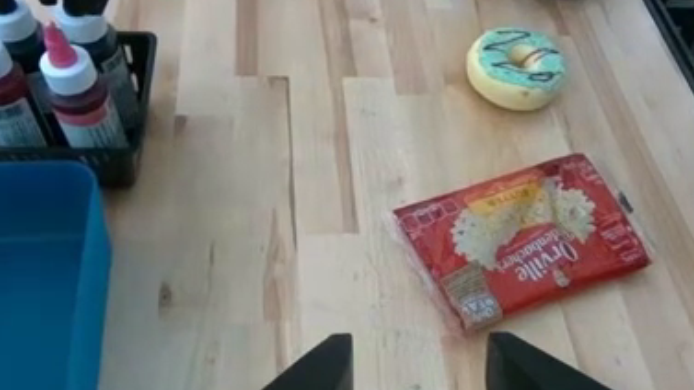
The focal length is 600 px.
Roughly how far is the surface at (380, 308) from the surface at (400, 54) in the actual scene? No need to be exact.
25 cm
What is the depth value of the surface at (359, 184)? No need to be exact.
44 cm
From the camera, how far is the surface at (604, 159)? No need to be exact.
48 cm
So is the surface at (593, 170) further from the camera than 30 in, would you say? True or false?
false
